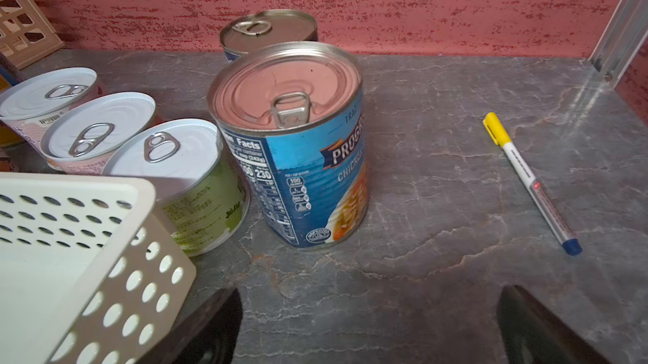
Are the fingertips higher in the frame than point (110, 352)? yes
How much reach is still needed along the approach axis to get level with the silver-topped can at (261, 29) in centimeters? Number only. 17.1
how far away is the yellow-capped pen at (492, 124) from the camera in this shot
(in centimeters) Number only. 28.1
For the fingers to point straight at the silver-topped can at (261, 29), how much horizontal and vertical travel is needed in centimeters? 8.4 left and 6.6 up
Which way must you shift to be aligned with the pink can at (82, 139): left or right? left
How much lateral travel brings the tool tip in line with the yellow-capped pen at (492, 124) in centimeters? 12.7 right
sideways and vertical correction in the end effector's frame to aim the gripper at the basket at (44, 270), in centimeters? 23.8 left and 8.0 down
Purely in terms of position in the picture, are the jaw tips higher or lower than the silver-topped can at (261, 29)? lower
